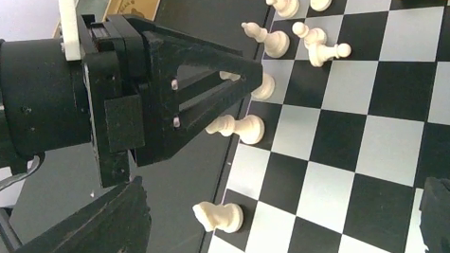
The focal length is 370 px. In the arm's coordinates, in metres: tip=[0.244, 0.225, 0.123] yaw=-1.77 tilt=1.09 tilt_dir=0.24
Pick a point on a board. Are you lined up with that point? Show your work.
Board: pixel (441, 94)
Spot straight below the gripper: (426, 227)
Gap right in the picture ~ 0.018 m
Gap up in the picture ~ 0.059 m
Picture right, in the arm's axes = (cos(yaw), sin(yaw)) = (cos(-1.77), sin(-1.77)) = (-0.198, -0.980)
Picture up, in the arm's axes = (-sin(yaw), cos(yaw)) = (0.980, -0.198)
Move = gap right * picture right + gap up * picture up = 0.018 * (-0.198, -0.980) + 0.059 * (0.980, -0.198) = (0.054, -0.029) m
Goal = tip + move = (0.244, 0.225) + (0.054, -0.029) = (0.298, 0.196) m
Distance to move = sqrt(0.054**2 + (-0.029)**2) = 0.061 m
Lined up (within 0.02 m)? 0.061 >= 0.02, so no
